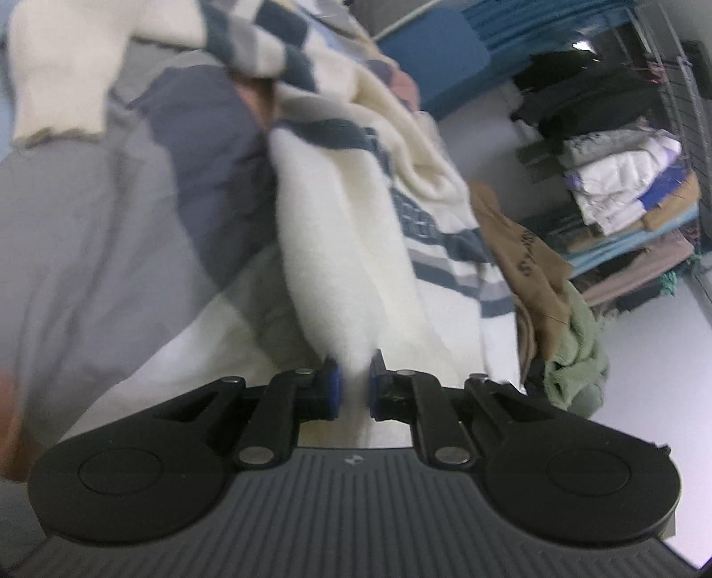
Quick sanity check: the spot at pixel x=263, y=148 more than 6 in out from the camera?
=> yes
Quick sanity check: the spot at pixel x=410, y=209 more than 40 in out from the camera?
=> no
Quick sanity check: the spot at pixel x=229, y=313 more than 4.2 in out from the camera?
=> yes
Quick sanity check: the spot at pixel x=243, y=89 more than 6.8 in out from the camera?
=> yes
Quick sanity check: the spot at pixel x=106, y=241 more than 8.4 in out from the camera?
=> no
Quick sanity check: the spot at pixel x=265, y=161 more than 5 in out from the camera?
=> yes
